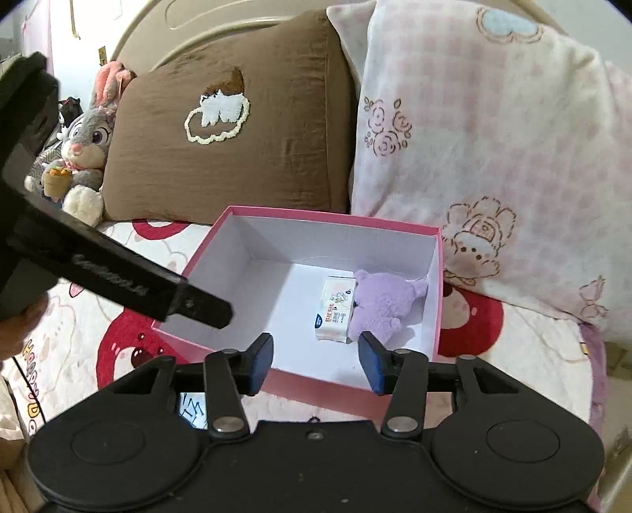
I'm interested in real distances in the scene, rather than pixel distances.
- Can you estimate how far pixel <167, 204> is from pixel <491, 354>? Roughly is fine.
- 60 cm
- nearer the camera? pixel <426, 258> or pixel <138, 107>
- pixel <426, 258>
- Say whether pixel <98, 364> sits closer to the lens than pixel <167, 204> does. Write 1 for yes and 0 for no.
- 1
